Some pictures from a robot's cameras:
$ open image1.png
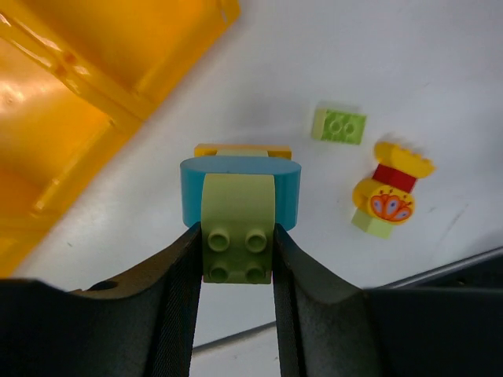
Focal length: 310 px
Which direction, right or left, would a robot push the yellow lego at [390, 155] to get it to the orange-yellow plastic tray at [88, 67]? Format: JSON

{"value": "left"}

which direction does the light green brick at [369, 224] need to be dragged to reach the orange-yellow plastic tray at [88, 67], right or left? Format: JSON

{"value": "left"}

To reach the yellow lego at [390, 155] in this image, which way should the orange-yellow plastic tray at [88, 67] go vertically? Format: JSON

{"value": "down"}

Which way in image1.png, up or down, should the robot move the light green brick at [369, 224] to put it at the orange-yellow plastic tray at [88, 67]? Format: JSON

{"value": "up"}

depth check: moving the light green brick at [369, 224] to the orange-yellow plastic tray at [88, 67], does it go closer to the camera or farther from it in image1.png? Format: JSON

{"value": "closer"}

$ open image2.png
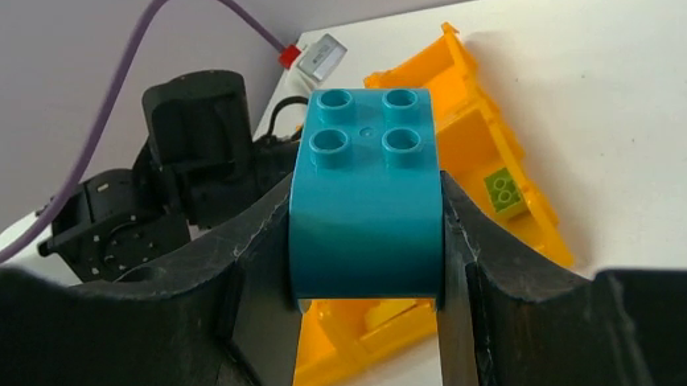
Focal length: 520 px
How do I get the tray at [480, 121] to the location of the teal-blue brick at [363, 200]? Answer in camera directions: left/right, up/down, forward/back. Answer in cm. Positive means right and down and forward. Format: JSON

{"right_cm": -9.9, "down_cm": 1.5, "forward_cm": -42.9}

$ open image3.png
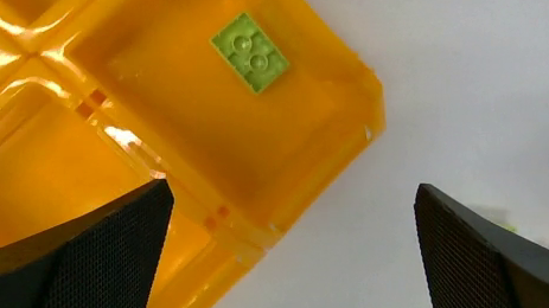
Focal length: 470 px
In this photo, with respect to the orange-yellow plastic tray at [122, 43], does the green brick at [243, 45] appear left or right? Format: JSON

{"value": "right"}

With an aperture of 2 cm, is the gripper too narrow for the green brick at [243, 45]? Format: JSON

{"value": true}

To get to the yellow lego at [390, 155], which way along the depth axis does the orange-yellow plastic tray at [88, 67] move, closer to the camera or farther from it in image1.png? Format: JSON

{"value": "farther"}

